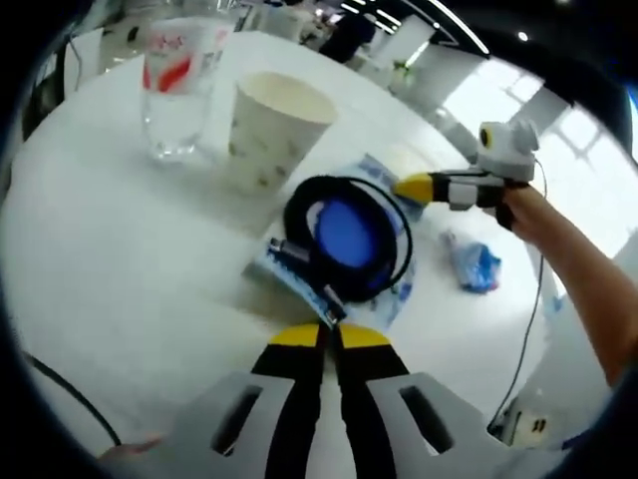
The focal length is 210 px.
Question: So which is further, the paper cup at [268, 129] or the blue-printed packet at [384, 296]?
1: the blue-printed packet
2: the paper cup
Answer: 1

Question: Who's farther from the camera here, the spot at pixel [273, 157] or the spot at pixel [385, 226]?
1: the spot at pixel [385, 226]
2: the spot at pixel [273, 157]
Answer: 1

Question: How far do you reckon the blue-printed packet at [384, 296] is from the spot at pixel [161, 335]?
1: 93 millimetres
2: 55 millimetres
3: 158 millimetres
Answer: 3

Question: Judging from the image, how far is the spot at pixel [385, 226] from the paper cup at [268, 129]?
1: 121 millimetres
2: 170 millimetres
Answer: 1

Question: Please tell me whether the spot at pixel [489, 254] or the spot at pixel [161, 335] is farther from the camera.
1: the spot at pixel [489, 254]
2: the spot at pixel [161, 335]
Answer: 1

